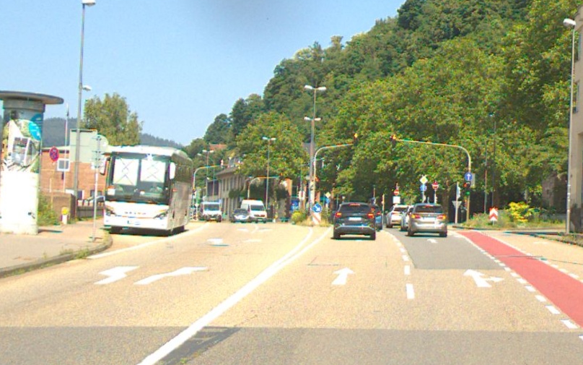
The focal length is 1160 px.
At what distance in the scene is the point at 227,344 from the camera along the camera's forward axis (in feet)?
41.3

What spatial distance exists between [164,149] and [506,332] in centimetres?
4127

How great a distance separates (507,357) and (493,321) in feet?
11.3

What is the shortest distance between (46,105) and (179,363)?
1155 inches

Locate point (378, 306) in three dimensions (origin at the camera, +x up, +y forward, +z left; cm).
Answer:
(-172, 1687, -126)

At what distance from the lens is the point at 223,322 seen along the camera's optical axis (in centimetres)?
1482

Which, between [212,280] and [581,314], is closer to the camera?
[581,314]

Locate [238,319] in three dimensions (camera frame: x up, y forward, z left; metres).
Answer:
(-1.68, 15.20, 0.67)

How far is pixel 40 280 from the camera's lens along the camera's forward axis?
22.8 metres

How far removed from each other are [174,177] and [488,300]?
3099cm

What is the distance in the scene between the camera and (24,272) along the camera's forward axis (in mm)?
24790

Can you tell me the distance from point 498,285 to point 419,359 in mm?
10095

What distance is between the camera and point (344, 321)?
14836 millimetres

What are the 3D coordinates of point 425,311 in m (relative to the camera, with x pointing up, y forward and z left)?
(-1.73, 16.36, -1.89)

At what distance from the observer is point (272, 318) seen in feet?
50.3

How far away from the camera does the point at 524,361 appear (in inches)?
443

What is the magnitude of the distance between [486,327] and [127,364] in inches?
196

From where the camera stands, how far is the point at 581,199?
60976 millimetres

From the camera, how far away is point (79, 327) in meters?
14.3
